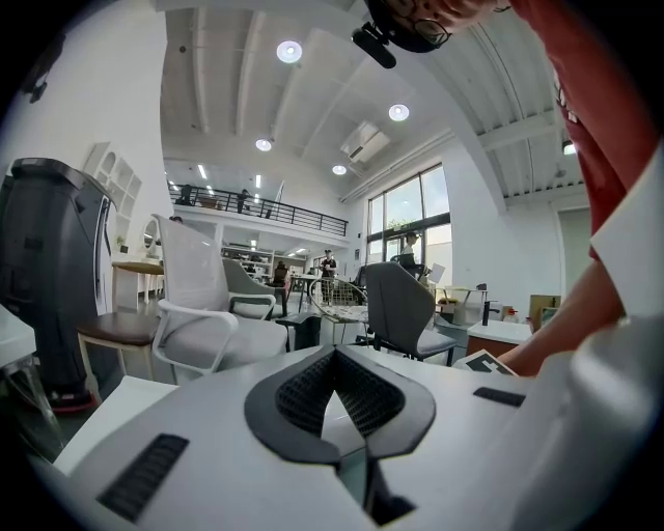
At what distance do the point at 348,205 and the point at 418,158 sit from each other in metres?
3.267

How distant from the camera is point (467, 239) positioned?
2.641 m

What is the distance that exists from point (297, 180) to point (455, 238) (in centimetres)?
527.9

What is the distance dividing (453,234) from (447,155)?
207.7 cm

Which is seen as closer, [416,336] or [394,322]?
[416,336]

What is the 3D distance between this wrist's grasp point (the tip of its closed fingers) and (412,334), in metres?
0.655

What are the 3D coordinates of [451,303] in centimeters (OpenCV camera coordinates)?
(243.4, 70.9, 264.1)

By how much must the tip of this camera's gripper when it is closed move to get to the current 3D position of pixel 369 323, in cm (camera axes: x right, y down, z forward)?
(23.4, 28.4, 80.3)

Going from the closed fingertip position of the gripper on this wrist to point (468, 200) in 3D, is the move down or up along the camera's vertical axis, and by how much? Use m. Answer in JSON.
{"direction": "up", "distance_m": 1.507}

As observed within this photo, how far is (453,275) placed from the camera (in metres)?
2.873

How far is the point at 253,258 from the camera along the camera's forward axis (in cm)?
513.2

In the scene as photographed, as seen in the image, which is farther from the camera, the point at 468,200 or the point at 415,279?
the point at 468,200

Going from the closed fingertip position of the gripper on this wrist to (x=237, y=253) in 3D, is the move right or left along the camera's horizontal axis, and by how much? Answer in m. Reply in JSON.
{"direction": "left", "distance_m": 3.211}

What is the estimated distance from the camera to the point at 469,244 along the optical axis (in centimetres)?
260.3

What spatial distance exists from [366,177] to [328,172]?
5.071ft

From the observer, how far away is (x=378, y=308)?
80.1cm

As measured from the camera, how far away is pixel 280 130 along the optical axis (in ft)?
12.532

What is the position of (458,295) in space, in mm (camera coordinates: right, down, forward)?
(2657, 564, 2708)

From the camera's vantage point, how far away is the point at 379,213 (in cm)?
532.7

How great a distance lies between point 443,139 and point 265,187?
5716 millimetres

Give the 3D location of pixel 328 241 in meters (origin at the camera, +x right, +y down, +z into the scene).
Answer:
(-0.075, -1.014, 5.813)

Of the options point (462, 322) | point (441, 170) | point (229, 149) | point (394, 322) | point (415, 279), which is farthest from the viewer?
point (229, 149)

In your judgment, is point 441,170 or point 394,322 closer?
point 394,322

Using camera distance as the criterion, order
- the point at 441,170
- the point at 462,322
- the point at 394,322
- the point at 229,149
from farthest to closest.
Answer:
the point at 229,149 → the point at 441,170 → the point at 462,322 → the point at 394,322

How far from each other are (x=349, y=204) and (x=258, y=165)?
3739 millimetres

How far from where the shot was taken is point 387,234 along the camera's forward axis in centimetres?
494.5

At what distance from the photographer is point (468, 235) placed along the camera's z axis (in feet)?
8.586
